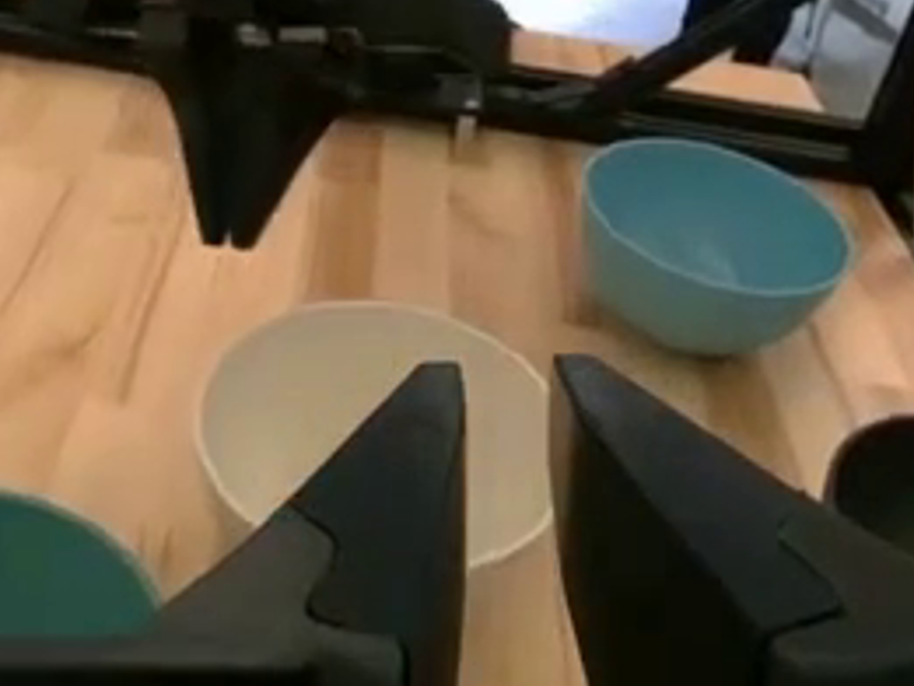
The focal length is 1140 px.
The cyan-blue bowl appears at a camera distance of 69cm.
Side to side, the width of the cyan-blue bowl is about 15cm.
